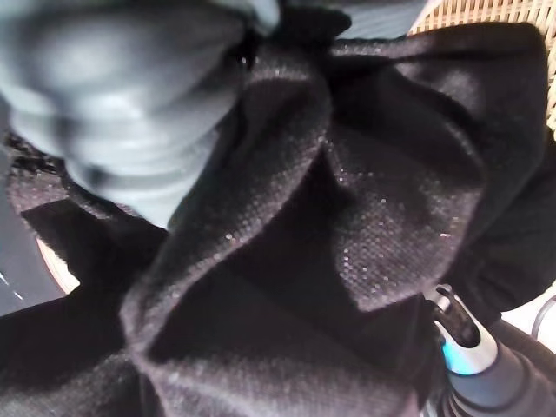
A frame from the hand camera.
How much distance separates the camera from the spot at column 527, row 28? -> approx. 6.9cm
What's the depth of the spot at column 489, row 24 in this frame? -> approx. 6.9cm
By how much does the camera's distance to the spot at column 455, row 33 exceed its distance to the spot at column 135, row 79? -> approx. 2.5cm
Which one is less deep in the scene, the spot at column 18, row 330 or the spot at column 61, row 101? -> the spot at column 61, row 101
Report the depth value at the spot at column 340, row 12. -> approx. 6.1cm
